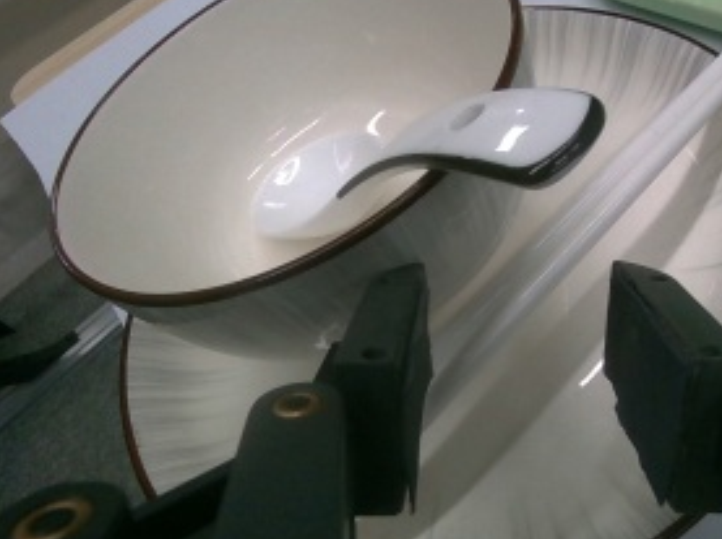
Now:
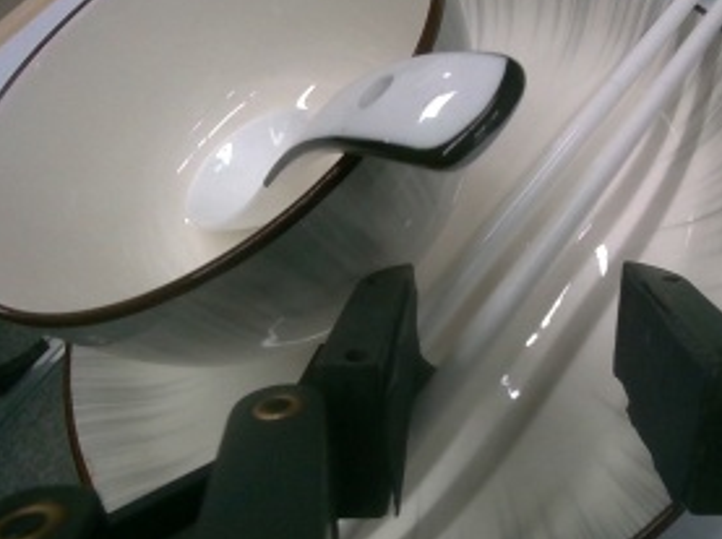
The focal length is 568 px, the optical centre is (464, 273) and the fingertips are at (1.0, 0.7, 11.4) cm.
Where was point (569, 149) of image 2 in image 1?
[606, 186]
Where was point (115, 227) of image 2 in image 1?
[188, 225]
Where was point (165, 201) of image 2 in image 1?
[234, 206]
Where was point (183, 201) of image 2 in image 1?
[249, 209]
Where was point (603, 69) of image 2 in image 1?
[644, 116]
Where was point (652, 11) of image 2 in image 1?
[694, 68]
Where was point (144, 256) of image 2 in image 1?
[214, 255]
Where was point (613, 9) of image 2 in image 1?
[658, 63]
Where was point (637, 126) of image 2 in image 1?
[672, 170]
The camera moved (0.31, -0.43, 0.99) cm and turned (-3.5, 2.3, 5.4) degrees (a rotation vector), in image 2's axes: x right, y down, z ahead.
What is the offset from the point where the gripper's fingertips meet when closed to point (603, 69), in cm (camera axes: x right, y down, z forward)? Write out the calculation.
In image 1: (644, 116)
Lens distortion: small
Corrected for the turn = (644, 116) rotated by (3.5, -2.3, -5.4) degrees = (605, 65)
Disparity in y = 65 − 69 = -4 px, too small to triangulate
Depth by eye ≈ 16.0 cm
Right of the camera = (x − centre x) × depth ÷ focal length = (603 − 464) × 16.0 ÷ 568 = 3.9 cm
Down from the camera = (y − centre y) × depth ÷ focal length = (69 − 273) × 16.0 ÷ 568 = -5.7 cm
Offset = (right, down, depth) − fingertips = (3.9, -5.7, 16.0) − (1.0, 0.7, 11.4) = (2.9, -6.4, 4.6) cm
If I closed now, would that point be between the fingertips? no
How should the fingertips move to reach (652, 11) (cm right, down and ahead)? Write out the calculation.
In image 1: (694, 68)
Lens distortion: small
Corrected for the turn = (694, 68) rotated by (3.5, -2.3, -5.4) degrees = (651, 11)
Disparity in x = 651 − 652 = -1 px, too small to triangulate
Depth by eye ≈ 14.6 cm
Right of the camera = (x − centre x) × depth ÷ focal length = (652 − 464) × 14.6 ÷ 568 = 4.8 cm
Down from the camera = (y − centre y) × depth ÷ focal length = (11 − 273) × 14.6 ÷ 568 = -6.7 cm
Offset = (right, down, depth) − fingertips = (4.8, -6.7, 14.6) − (1.0, 0.7, 11.4) = (3.8, -7.4, 3.2) cm
If I closed now, would that point be between the fingertips? no
